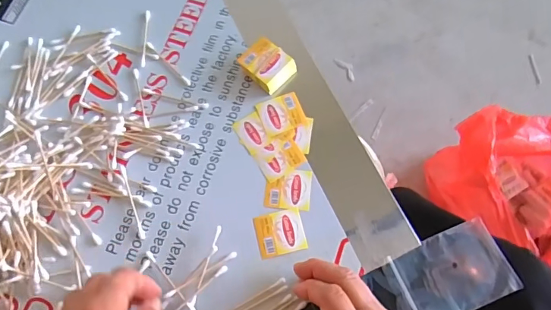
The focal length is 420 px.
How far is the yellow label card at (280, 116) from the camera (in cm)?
43.3
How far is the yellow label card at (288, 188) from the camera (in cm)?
40.7
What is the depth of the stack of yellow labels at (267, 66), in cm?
44.3
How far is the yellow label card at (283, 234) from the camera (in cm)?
39.3
